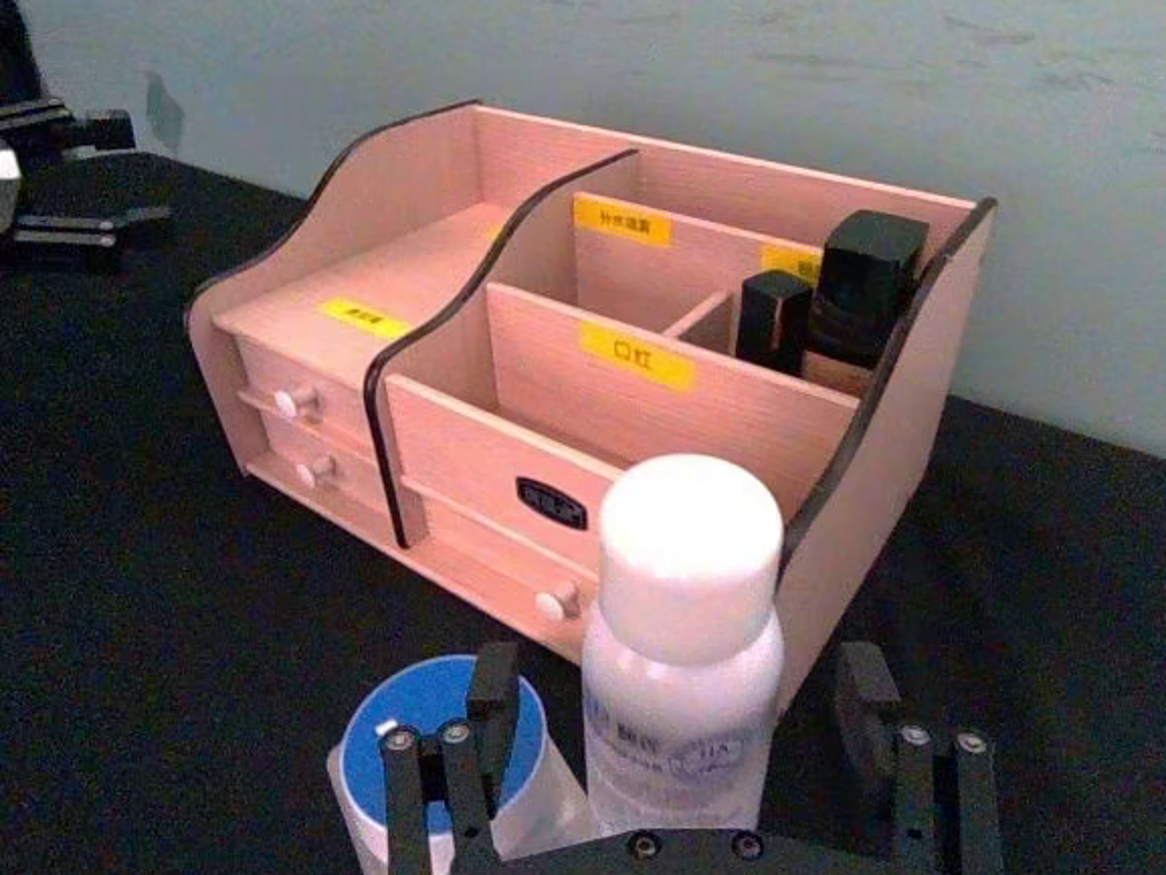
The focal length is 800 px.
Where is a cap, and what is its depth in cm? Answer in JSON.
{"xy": [690, 518], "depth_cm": 14.6}
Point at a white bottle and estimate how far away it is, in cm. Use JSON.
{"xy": [684, 629], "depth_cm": 14.5}
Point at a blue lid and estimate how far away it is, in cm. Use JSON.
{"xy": [419, 698], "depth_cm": 22.6}
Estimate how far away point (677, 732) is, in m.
0.157
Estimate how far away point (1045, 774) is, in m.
0.260
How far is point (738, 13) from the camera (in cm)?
42.1
